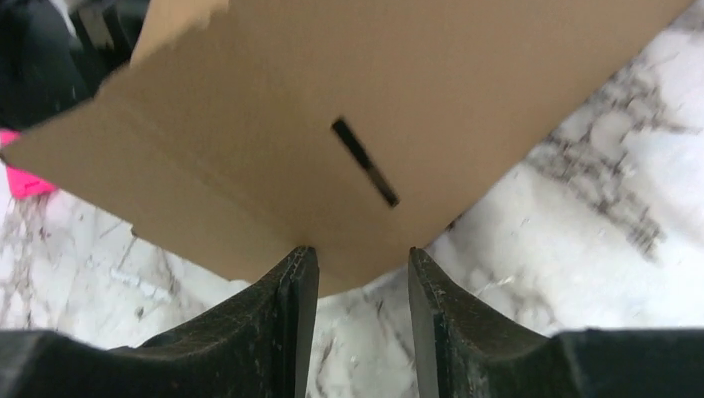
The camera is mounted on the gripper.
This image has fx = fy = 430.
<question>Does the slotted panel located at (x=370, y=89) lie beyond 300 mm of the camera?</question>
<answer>no</answer>
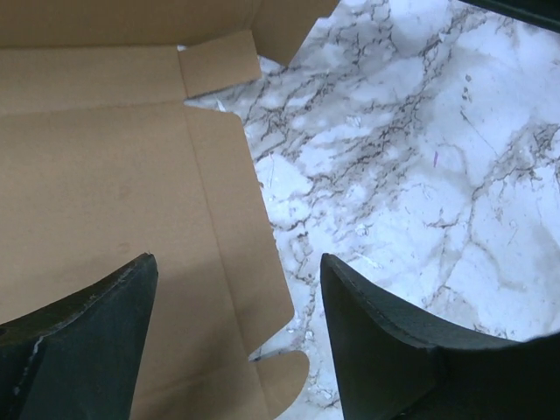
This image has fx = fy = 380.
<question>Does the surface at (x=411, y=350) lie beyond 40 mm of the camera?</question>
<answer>yes</answer>
